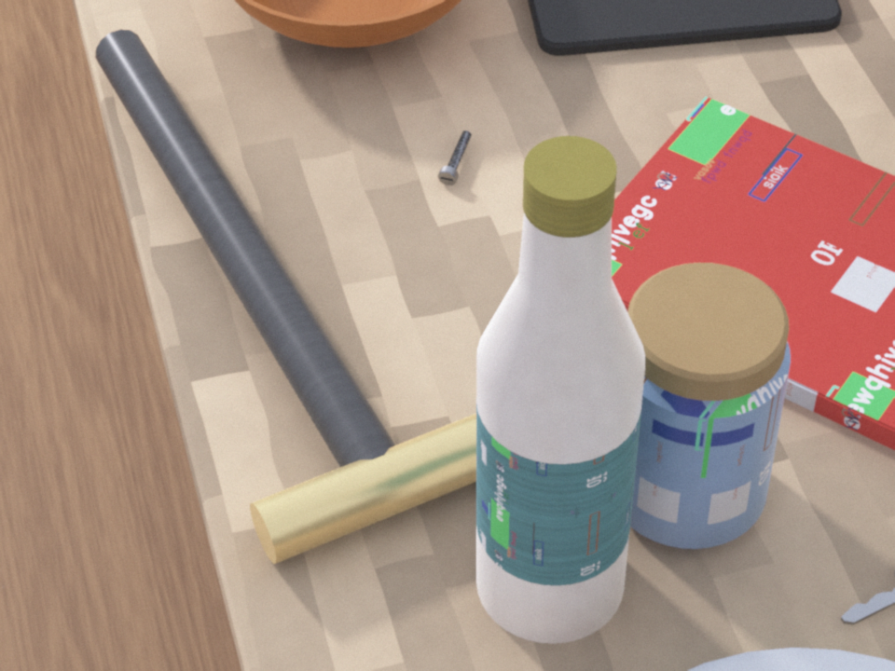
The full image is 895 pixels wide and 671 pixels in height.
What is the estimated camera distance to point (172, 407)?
180.5 centimetres

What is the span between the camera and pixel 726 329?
0.767 metres

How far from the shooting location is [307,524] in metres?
0.817

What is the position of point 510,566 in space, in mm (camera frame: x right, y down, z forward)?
(24, 88, 774)

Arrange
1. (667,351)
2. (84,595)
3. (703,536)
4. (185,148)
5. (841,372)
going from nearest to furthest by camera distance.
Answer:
(667,351) → (703,536) → (841,372) → (185,148) → (84,595)

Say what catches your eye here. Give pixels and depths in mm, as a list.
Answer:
- hammer [291,337]: 881 mm
- jar [707,403]: 764 mm

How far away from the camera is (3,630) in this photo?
164.9cm

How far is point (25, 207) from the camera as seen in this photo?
197.7 centimetres

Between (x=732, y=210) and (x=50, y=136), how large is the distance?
4.028 feet

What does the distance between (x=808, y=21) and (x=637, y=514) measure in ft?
1.115

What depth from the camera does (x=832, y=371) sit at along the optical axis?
881mm

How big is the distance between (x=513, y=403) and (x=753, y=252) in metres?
0.262

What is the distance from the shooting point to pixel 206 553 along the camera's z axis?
1699 millimetres

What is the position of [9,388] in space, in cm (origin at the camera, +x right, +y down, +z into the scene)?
(-39.4, 4.7, 182.2)

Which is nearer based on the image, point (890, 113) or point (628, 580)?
point (628, 580)

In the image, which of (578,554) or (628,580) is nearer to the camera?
(578,554)

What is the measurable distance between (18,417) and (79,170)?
1.042 ft

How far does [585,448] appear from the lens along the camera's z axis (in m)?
0.714
